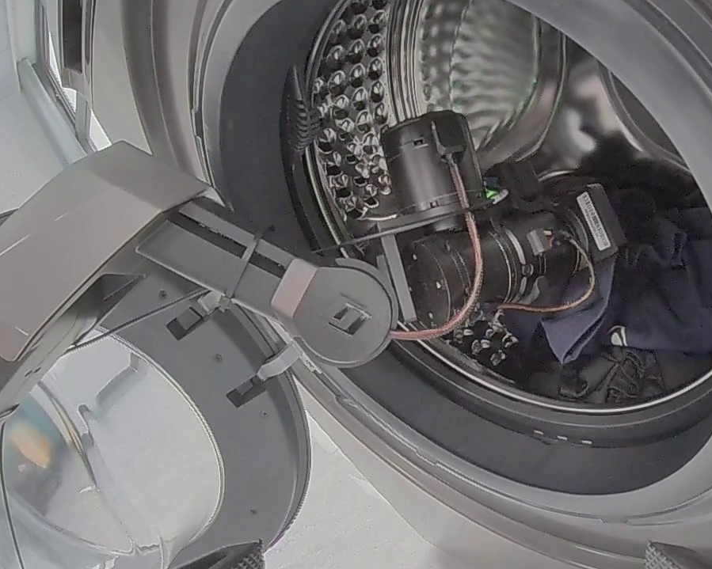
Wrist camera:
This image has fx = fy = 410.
Relative to the camera, pixel (230,335) sits at a depth of 33.8 cm.
The range from the camera to pixel (189,456) is 36.8 cm.
When pixel (266,455) and pixel (502,536) are compared by camera distance, the farther is pixel (266,455).
Of pixel (489,419) and pixel (327,339), the one sitting further away is pixel (489,419).
The straight-line distance between pixel (266,455) and pixel (327,339) is 21.8 cm.
